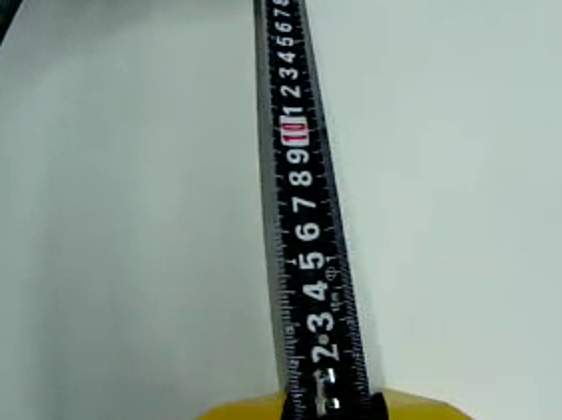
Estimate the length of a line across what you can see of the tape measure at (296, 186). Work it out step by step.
Physical span ≈ 2.5 cm
Edges: (263, 192), (334, 181)
Span in the image = √((334 − 263)² + (192 − 181)²) = 72 px
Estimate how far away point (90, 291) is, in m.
0.143
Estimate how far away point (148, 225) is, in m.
0.154
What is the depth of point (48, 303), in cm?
14.0
